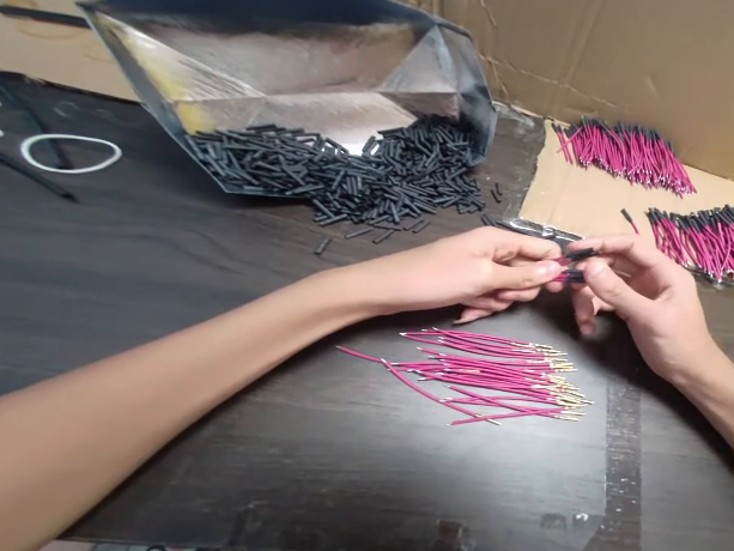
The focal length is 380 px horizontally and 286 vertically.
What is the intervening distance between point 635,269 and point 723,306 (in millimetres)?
138

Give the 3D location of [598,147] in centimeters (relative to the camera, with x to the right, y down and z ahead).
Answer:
(22.6, -18.6, 35.2)

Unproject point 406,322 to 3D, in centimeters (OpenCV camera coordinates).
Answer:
(2.3, 4.1, 26.9)

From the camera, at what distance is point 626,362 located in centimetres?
22.8

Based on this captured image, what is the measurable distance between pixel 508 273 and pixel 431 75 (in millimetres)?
254

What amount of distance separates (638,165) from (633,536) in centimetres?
41.0

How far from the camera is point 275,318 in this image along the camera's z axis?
215 mm

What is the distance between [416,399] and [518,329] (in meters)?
0.087

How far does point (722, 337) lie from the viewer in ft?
0.749

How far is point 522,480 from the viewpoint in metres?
0.196

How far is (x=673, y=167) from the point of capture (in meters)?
0.323

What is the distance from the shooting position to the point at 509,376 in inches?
9.09

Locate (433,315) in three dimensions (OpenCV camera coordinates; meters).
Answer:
(0.040, 0.036, 0.268)

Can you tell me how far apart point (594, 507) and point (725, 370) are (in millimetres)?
130

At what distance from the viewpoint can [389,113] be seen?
1.204 feet

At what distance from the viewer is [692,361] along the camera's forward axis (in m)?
0.166

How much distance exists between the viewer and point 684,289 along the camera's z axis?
0.179 m
